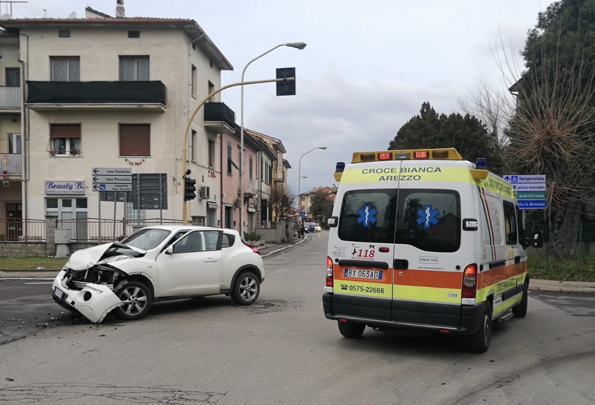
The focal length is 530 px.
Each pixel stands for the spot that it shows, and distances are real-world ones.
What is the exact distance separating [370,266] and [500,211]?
2260 mm

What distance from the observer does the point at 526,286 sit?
967 cm

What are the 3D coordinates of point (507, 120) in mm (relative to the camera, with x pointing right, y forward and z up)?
(7958, 20203, 3114)

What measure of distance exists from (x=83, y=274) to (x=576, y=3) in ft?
86.7

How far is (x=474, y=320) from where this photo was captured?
626 centimetres

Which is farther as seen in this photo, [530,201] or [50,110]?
[50,110]

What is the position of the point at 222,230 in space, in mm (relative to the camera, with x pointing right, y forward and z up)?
(-1489, 10656, -561)

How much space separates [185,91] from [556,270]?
59.5 feet

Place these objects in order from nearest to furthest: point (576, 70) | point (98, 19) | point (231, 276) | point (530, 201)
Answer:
point (231, 276), point (530, 201), point (576, 70), point (98, 19)

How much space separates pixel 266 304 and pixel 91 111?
1847cm

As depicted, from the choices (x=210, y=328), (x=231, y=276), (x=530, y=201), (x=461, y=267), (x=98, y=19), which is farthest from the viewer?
(x=98, y=19)

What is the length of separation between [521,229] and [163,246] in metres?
6.17

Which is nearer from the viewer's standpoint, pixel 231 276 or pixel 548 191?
pixel 231 276

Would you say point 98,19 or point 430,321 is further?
point 98,19

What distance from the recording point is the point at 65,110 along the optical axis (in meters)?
25.5

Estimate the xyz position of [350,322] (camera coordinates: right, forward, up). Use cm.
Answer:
(71, 711, -160)

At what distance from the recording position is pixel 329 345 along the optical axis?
7.27m

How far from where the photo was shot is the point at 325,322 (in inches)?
350

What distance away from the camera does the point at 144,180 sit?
25.3 m

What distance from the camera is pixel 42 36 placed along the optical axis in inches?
1015

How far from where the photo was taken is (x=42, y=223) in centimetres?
2391

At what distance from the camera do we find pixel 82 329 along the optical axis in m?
8.10

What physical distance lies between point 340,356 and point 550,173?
15594 mm
